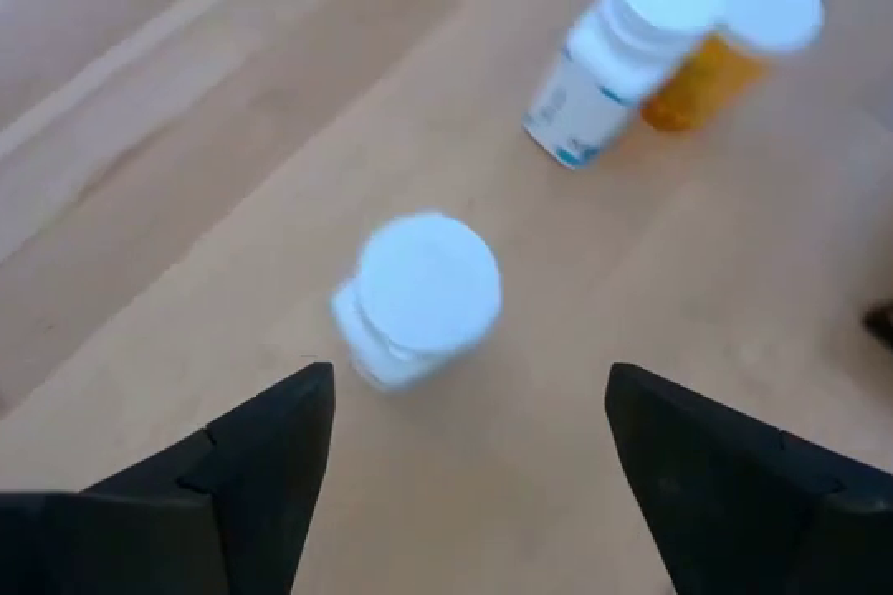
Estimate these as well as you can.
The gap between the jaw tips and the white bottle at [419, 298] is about 4.0 centimeters.
